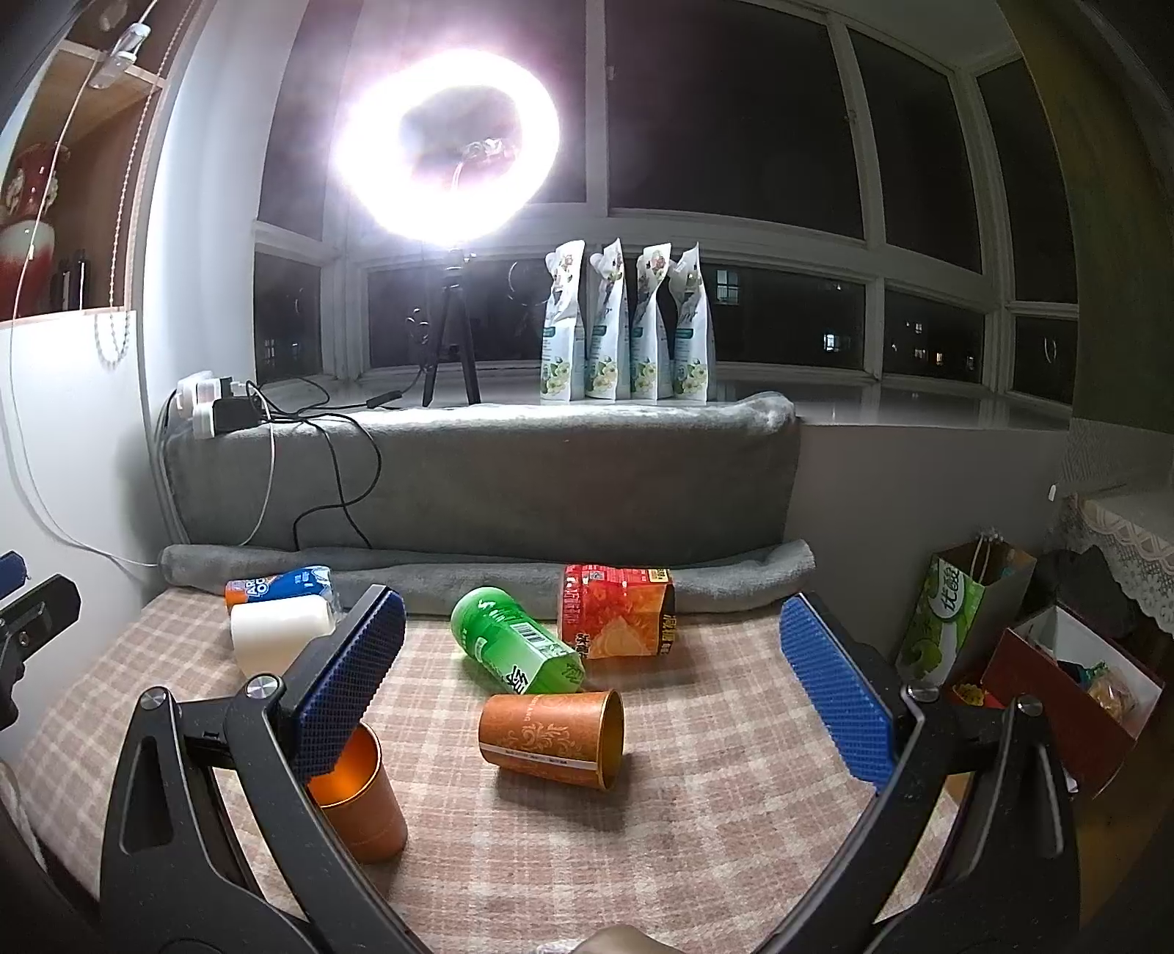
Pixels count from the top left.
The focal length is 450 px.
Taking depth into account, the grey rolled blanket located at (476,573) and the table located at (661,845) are 12.5 inches apart.
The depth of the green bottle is 12.5 inches.
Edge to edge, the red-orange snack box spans 3.8 inches.
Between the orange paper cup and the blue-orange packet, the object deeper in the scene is the blue-orange packet.
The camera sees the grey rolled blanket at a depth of 17.6 inches.
